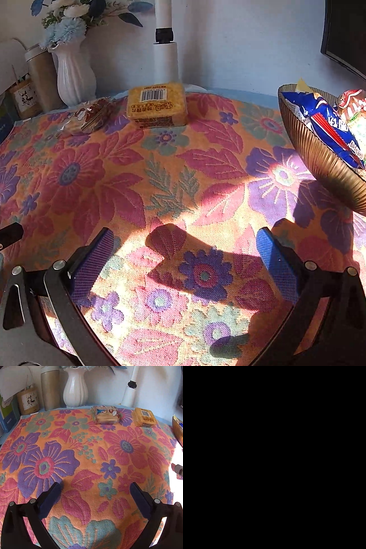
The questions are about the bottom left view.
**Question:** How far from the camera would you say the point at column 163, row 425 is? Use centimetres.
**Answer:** Approximately 28.2 cm.

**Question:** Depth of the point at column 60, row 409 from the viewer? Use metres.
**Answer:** Approximately 0.251 m.

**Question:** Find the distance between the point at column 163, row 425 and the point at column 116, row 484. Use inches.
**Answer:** Approximately 15.4 in.

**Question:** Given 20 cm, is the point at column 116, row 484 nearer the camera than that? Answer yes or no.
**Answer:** Yes.

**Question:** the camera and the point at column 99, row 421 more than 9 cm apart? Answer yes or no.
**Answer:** Yes.

